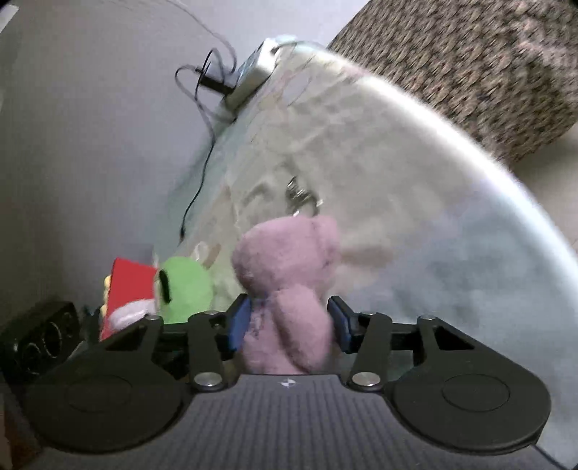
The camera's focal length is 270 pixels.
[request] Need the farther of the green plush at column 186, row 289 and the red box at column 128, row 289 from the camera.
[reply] red box
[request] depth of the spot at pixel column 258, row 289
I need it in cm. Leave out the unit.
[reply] 12.8
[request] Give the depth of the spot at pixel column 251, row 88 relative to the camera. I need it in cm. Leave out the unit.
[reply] 43.2
